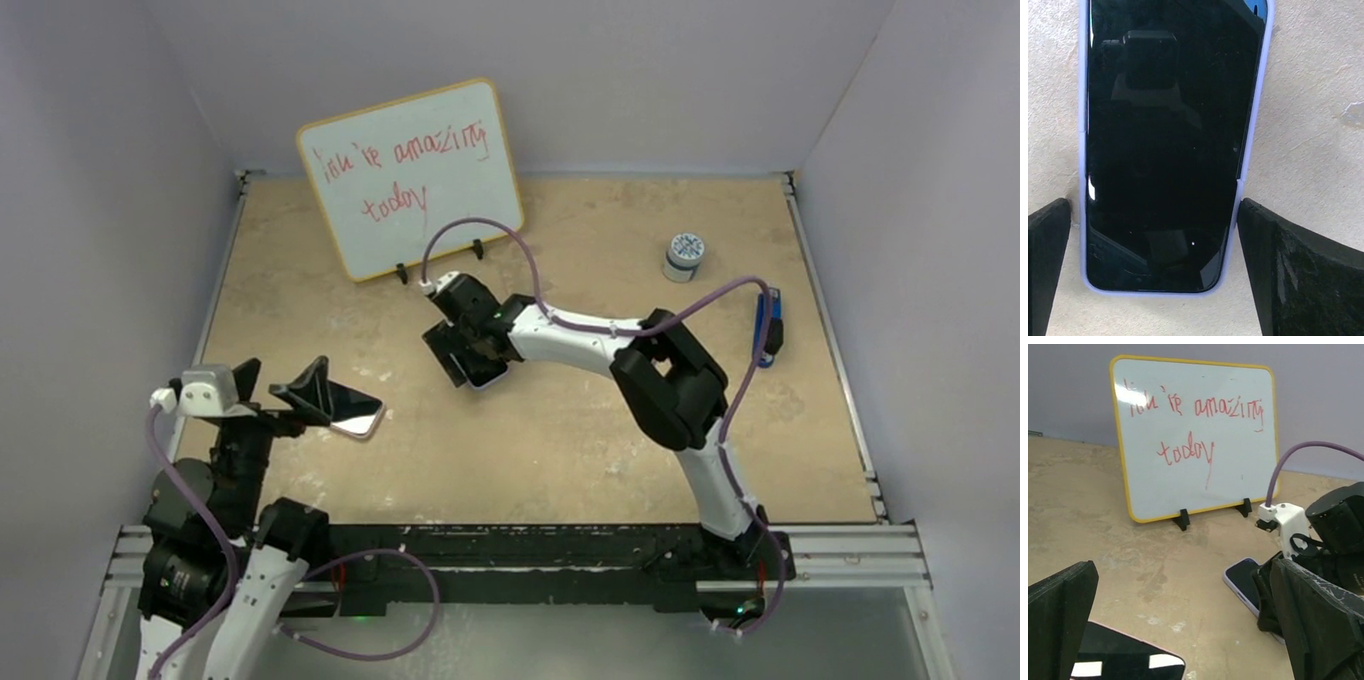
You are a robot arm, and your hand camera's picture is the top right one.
Distance the end effector must still advance to come level with the phone at [1163, 140]? Roughly is fine. 14 mm.
The gripper needs to line up with the phone at [1163, 140]; what side-to-side move does that take? Roughly is fine. Right by 4 mm.
